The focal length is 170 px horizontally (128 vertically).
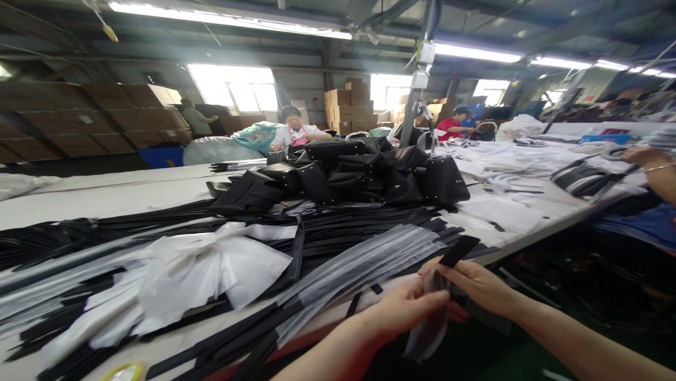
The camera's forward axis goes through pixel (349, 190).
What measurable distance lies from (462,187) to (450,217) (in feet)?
0.62

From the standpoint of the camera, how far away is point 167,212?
808 millimetres

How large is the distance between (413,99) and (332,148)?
644 millimetres

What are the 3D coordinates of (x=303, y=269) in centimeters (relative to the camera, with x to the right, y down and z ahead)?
(-12.3, 28.2, 44.4)

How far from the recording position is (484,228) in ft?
2.11

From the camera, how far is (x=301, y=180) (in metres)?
0.78

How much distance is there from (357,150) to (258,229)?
577 millimetres

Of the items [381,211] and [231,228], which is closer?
[231,228]

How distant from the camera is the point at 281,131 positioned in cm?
168.3

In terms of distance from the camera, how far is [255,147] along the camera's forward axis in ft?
8.30

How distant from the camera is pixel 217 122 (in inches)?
133.52

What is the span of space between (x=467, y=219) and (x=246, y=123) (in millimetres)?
4987

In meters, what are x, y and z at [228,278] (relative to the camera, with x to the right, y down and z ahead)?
(-0.306, 0.294, 0.418)

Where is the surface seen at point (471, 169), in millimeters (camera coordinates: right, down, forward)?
(800, -178, 1086)

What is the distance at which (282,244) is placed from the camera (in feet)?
1.68

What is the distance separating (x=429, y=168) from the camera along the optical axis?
80.3 cm

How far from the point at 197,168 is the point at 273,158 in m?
0.90

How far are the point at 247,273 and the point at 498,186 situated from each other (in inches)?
49.71

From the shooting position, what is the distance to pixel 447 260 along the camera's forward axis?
25.9cm
